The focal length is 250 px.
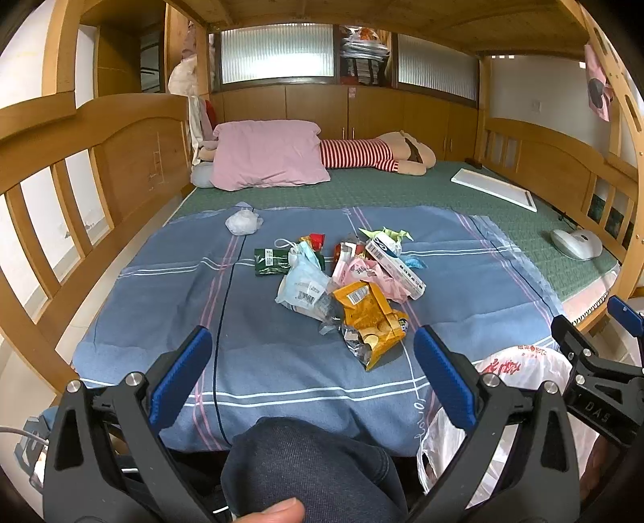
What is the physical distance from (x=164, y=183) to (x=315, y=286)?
778 mm

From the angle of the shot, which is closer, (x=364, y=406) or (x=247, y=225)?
(x=364, y=406)

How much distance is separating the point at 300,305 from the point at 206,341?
236 mm

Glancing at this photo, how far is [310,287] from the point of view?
1.123 ft

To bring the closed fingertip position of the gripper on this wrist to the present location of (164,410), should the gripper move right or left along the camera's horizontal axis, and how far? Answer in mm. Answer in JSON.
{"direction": "left", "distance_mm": 49}

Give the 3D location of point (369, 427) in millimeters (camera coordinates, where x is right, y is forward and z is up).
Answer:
(73, 255, -214)

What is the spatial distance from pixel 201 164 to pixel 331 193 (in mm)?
626

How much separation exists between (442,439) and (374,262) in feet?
1.035

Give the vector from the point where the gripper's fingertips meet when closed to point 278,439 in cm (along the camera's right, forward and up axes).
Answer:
(-2.5, 2.0, -10.2)

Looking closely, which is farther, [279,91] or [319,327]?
[279,91]

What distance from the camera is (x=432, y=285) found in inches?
17.69

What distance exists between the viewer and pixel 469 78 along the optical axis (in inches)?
47.03

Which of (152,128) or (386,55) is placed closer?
(152,128)

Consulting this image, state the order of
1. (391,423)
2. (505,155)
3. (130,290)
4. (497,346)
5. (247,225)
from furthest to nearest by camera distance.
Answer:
(505,155) → (247,225) → (130,290) → (497,346) → (391,423)

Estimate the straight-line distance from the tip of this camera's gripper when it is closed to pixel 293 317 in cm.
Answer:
27.4

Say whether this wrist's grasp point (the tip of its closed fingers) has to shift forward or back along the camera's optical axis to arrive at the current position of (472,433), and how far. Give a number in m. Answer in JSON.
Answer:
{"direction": "back", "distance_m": 0.086}

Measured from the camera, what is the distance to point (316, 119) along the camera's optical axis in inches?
52.76

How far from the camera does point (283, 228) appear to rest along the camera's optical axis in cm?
65.3

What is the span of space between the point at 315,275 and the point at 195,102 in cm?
114.3

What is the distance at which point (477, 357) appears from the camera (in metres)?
0.302

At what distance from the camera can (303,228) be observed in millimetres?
652

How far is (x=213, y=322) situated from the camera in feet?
1.254

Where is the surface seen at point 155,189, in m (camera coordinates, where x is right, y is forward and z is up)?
(-0.546, 0.720, 0.245)

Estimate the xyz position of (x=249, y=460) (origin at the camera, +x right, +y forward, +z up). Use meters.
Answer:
(-0.046, 0.133, -0.148)

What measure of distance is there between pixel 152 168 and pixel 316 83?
1.083 meters

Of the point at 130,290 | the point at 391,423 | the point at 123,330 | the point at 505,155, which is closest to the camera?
the point at 391,423

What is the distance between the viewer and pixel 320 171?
99.7cm
